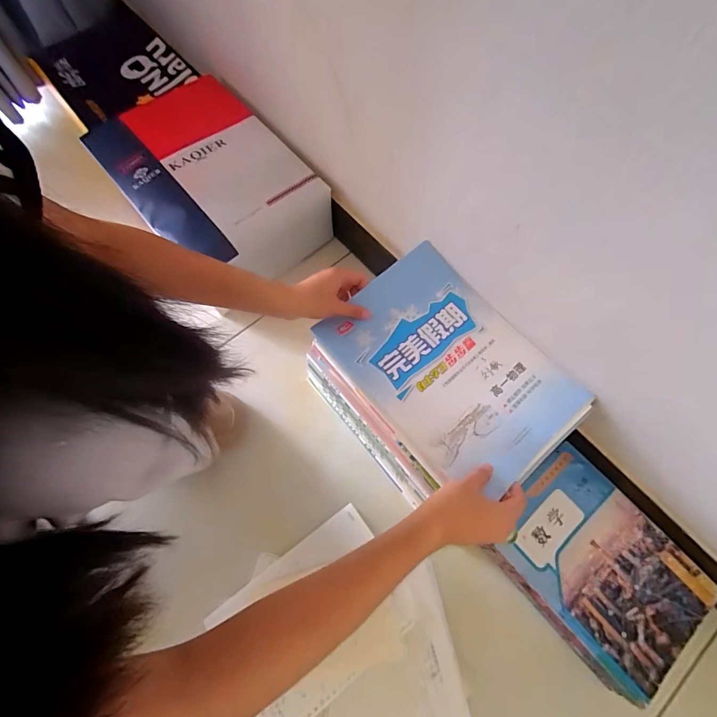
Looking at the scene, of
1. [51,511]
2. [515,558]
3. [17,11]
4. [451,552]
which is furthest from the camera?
[17,11]

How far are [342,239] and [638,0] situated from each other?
509 millimetres

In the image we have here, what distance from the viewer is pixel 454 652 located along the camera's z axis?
1.670 ft

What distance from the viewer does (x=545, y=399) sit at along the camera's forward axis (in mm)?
484

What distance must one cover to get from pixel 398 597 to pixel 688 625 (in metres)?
0.361

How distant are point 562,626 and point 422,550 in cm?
32.9

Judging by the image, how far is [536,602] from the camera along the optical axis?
1.742ft

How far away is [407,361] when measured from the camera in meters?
0.497

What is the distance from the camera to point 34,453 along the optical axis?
0.213 meters

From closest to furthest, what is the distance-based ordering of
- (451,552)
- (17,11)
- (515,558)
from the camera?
(515,558) → (451,552) → (17,11)

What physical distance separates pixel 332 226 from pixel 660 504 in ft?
2.121

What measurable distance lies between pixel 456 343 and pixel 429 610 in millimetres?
356

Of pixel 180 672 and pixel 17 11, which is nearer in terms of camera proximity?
pixel 180 672

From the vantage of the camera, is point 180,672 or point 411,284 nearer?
point 180,672

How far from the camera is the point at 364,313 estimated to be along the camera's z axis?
51.4 centimetres

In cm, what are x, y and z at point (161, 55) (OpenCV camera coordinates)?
(-36.6, -56.3, 73.7)

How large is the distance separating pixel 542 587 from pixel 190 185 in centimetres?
75.1

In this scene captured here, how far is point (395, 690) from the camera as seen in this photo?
49.4 cm

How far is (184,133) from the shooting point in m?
0.652

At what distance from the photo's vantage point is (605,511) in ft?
1.767

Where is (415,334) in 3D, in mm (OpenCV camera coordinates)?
(74, -31, 513)

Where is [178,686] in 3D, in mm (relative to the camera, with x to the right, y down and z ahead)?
(-102, 185, 223)
